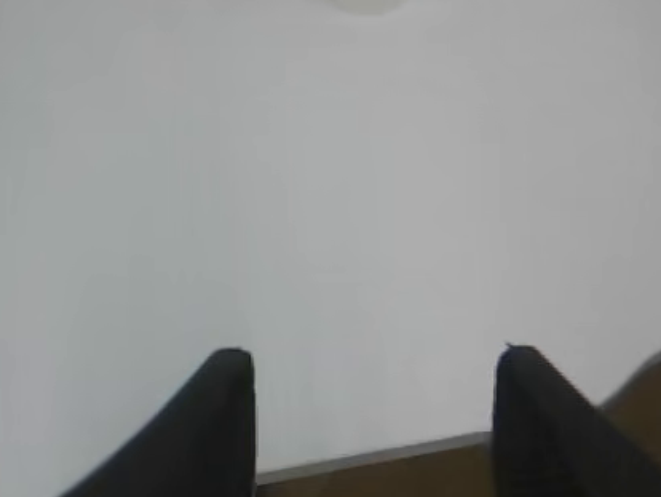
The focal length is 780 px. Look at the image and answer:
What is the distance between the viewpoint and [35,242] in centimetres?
42.5

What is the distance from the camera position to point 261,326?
386 mm

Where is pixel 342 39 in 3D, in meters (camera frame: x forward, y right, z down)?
(0.489, 0.008, -0.132)

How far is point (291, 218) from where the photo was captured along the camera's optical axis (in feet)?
1.375

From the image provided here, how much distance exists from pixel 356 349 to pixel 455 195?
0.102 m

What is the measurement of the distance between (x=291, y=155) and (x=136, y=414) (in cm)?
16.2

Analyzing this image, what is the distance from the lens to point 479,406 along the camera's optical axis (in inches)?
13.98

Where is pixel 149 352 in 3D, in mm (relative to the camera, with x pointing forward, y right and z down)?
(385, -87, 49)

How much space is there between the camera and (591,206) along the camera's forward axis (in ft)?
1.332

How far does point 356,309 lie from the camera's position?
15.24 inches

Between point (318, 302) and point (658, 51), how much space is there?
25.8 centimetres

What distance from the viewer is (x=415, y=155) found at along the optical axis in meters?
0.435

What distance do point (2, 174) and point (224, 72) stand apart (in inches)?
5.51

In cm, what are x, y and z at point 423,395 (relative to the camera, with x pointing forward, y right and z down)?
(36.0, 4.3, 6.7)

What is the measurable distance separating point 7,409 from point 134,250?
96 millimetres

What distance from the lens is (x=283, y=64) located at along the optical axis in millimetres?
481

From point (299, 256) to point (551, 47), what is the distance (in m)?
0.208

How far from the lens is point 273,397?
14.45 inches
